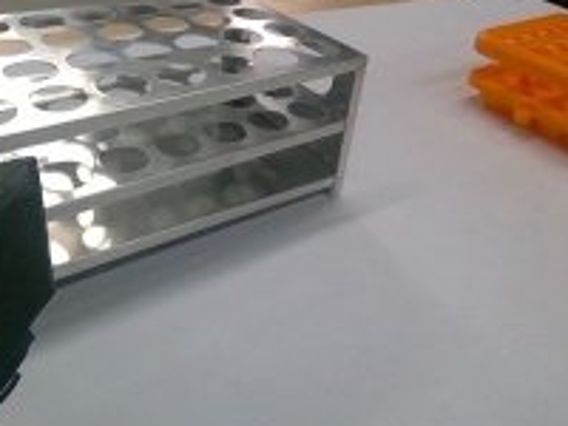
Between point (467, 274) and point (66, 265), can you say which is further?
point (467, 274)

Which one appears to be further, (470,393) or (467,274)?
(467,274)

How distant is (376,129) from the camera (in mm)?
373

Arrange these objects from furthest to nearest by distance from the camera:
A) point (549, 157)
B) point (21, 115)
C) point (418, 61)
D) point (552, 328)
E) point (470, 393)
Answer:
1. point (418, 61)
2. point (549, 157)
3. point (552, 328)
4. point (470, 393)
5. point (21, 115)

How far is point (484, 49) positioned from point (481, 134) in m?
0.058

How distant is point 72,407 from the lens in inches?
7.64

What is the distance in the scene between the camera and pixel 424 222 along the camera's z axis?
30.0 cm

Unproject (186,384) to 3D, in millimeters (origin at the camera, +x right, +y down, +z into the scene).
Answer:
(-32, 56, 207)

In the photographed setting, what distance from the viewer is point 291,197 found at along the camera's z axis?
0.285 metres

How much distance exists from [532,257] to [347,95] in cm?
11.5

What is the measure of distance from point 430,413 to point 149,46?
0.566 ft

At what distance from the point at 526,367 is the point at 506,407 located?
0.023 metres

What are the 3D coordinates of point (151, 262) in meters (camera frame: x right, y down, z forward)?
(-0.053, 0.020, 0.252)

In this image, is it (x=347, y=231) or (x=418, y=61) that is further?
(x=418, y=61)

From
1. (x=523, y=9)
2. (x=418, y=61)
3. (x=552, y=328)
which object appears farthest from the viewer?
(x=523, y=9)

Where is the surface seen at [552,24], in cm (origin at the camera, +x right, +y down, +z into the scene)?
(19.5, -13.7, 43.7)

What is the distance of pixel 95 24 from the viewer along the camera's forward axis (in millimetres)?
259

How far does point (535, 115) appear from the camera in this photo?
1.255 ft

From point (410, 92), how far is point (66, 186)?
0.278 meters

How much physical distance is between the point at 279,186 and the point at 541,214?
142 mm

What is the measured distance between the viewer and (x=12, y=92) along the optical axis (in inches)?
8.11

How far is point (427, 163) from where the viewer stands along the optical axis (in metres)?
0.349

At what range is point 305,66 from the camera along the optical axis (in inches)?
9.79
